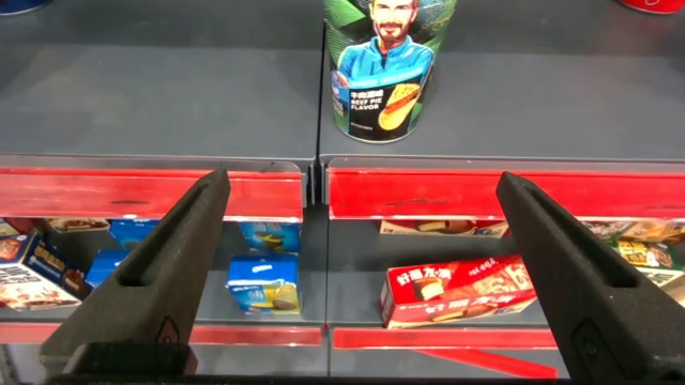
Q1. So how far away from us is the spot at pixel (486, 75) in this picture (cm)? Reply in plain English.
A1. Measured from the camera, the spot at pixel (486, 75) is 29.9 centimetres away.

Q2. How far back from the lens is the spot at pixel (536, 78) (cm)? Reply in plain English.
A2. The depth of the spot at pixel (536, 78) is 29.6 centimetres.

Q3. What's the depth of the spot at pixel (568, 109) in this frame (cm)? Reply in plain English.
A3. The scene depth at the spot at pixel (568, 109) is 27.5 centimetres.

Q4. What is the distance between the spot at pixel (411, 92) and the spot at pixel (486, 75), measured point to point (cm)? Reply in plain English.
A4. The distance separating the spot at pixel (411, 92) and the spot at pixel (486, 75) is roughly 11.5 centimetres.

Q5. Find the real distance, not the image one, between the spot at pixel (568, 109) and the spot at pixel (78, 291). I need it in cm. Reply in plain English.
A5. The vector from the spot at pixel (568, 109) to the spot at pixel (78, 291) has a length of 69.1 centimetres.

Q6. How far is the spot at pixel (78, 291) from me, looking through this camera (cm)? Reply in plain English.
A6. The depth of the spot at pixel (78, 291) is 54.6 centimetres.

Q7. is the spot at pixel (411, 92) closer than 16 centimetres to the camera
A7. no

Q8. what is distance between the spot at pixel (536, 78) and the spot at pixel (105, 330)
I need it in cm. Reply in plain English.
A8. Straight-line distance, the spot at pixel (536, 78) to the spot at pixel (105, 330): 33.7 centimetres.

